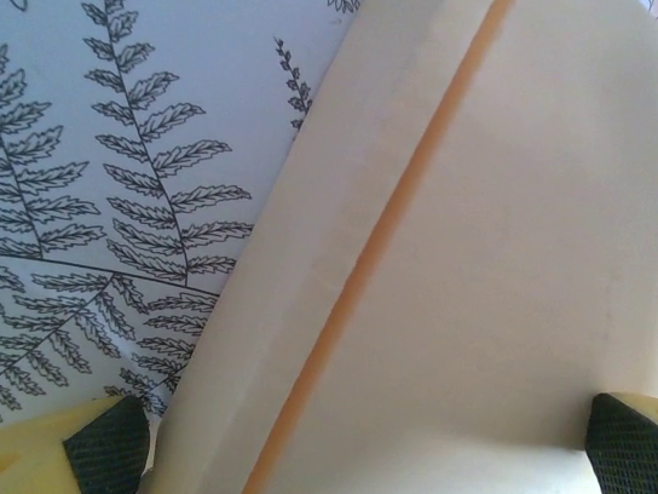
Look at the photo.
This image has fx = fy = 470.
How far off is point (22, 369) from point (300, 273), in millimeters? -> 60
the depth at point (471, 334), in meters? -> 0.082
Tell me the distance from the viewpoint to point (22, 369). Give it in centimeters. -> 9.0
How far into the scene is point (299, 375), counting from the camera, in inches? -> 2.8
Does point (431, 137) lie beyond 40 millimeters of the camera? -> yep
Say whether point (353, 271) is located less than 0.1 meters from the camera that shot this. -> yep
